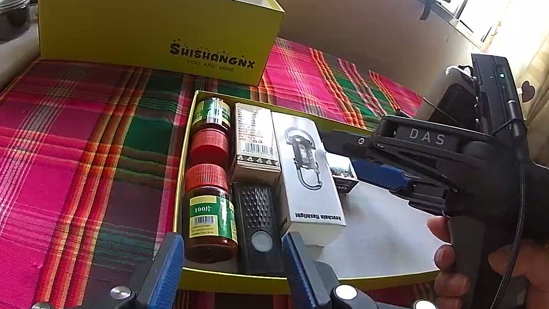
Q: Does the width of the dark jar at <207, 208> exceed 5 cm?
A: No
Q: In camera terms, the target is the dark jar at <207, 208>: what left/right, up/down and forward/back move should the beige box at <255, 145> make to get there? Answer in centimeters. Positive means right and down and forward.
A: (-2.9, +3.8, -4.3)
